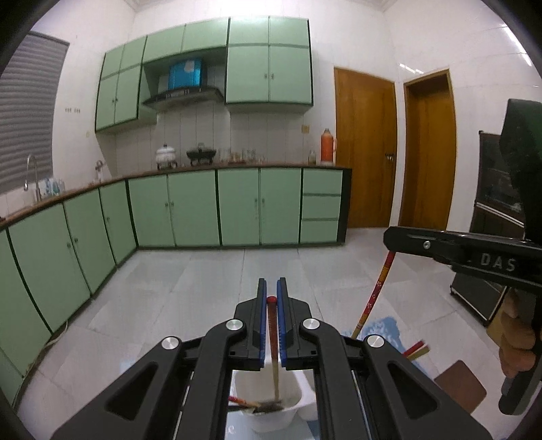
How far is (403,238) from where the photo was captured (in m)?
0.12

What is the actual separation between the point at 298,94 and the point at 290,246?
56.23 inches

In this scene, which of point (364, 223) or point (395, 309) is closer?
point (395, 309)

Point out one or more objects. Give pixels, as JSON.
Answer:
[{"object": "red-topped chopstick", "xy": [272, 342]}, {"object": "white holder", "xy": [271, 419]}]

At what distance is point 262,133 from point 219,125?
48.3 cm

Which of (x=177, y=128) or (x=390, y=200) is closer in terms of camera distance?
(x=177, y=128)

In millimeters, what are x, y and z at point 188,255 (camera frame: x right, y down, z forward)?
(-755, 232, 1807)

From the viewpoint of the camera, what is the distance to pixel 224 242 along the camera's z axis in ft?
6.23

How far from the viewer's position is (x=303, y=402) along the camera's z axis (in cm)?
16.1

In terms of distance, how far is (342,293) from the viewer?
130.6cm

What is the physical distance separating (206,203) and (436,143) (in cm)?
256.2

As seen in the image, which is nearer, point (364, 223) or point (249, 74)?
point (249, 74)

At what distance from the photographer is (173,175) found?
5.403 feet

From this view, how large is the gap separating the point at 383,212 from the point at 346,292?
1.66 meters

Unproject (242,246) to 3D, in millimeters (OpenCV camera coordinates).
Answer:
(-266, 151, 1945)

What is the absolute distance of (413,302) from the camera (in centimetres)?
111.7

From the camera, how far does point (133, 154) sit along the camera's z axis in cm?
199.7

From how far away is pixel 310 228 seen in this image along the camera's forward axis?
1.89m
